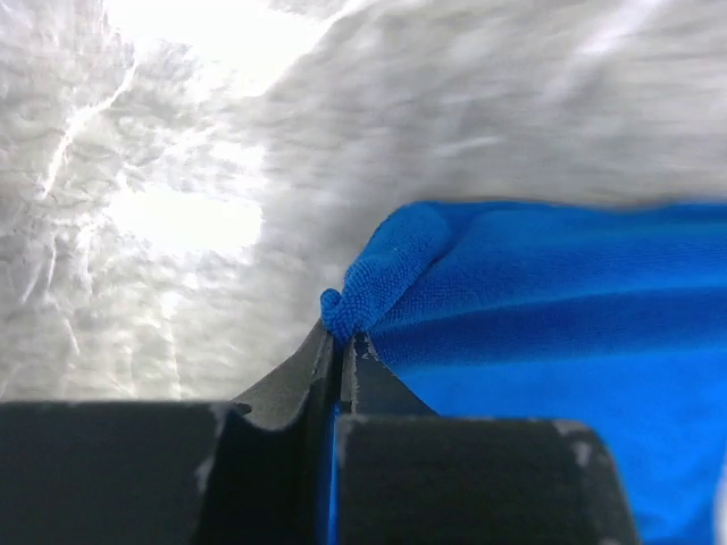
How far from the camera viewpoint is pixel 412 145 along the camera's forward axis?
19.4 cm

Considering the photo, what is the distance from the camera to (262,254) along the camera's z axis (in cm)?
20.9

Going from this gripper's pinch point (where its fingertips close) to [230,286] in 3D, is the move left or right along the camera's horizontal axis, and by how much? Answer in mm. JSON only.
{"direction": "left", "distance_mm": 58}

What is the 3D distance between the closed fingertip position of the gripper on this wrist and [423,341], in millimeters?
72

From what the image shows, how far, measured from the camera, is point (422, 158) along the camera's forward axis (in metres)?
0.197

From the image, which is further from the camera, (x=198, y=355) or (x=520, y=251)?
(x=198, y=355)

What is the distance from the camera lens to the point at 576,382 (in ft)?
0.768

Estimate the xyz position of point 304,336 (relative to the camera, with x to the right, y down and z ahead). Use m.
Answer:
(-0.029, 0.032, 0.230)

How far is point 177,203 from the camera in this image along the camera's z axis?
19.5 centimetres

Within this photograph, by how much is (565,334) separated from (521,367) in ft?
0.090

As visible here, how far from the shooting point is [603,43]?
184 mm

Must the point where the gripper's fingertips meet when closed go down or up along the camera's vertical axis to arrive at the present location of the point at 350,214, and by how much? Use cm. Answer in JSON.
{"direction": "up", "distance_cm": 4.6}

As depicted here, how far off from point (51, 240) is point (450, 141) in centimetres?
18.3

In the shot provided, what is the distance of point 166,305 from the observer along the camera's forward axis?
21.5 centimetres

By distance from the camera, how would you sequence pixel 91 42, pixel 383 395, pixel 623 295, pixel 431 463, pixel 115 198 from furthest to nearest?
pixel 623 295 > pixel 115 198 > pixel 91 42 > pixel 383 395 > pixel 431 463

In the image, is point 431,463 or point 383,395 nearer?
point 431,463

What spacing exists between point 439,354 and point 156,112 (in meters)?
0.163

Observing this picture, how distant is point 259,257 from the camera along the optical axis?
8.24 inches

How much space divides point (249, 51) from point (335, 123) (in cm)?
4.3

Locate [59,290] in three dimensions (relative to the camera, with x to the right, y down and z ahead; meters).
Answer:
(-0.142, 0.007, 0.207)

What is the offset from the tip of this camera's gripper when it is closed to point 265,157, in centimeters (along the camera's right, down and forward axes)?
(-3.6, -6.8, 4.1)

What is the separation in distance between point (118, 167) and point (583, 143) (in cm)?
20.5

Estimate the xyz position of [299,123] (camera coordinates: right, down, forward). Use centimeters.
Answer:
(-2.6, -6.4, 18.6)

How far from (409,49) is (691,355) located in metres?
0.208

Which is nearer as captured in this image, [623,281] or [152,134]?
[152,134]

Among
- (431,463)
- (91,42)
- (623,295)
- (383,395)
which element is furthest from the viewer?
(623,295)

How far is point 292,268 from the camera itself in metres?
0.213
